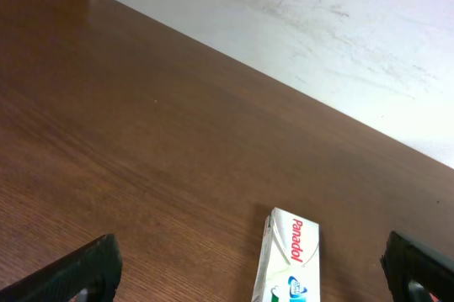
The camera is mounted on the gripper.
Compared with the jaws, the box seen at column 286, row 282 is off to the right.
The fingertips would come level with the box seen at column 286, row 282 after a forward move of 8.2cm.
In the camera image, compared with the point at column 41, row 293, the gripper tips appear higher.
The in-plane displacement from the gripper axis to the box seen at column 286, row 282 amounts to 2.6cm to the right and 12.2cm down.
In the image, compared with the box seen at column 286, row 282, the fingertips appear higher.
